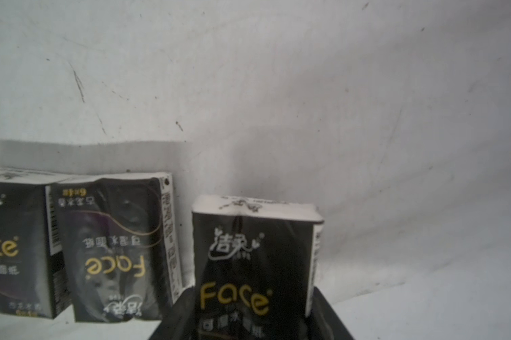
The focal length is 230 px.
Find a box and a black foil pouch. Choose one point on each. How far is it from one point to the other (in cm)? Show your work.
Box: pixel (8, 238), depth ≈ 10.0 cm
Black foil pouch: pixel (116, 209), depth ≈ 9.6 cm
Gap across the image ≈ 5.2 cm
Depth gap = 10.0 − 9.6 = 0.4 cm
Total distance = √(gap across the image² + depth gap²) = √(5.2² + 0.4²) = 5.2 cm
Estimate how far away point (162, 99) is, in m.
0.106
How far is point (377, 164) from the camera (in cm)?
10.7
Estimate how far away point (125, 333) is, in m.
0.130
